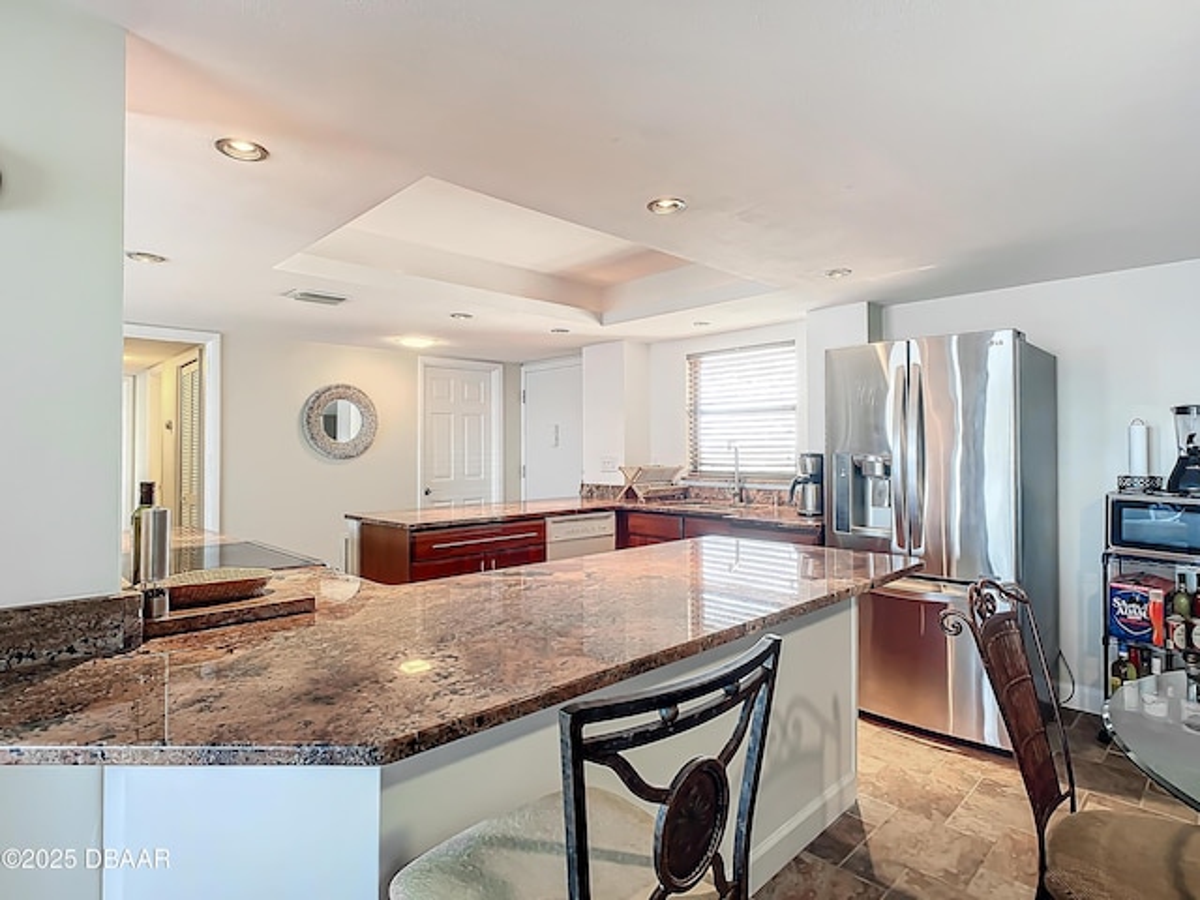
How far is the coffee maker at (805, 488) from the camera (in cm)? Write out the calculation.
Edges: (807, 452), (806, 516)
True span ≈ 38.4 cm
Span in pixels = √((807 − 806)² + (516 − 452)²) = 64 px
Focal length ≈ 640 px
Distance = focal length × true span ÷ span in pixels = 640 × 38.4 ÷ 64 = 384.0 cm
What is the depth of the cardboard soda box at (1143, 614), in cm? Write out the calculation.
Edges: (1140, 572), (1140, 644)
True span ≈ 30.9 cm
Span in pixels = 644 − 572 = 72 px
Distance = focal length × true span ÷ span in pixels = 640 × 30.9 ÷ 72 = 274.7 cm
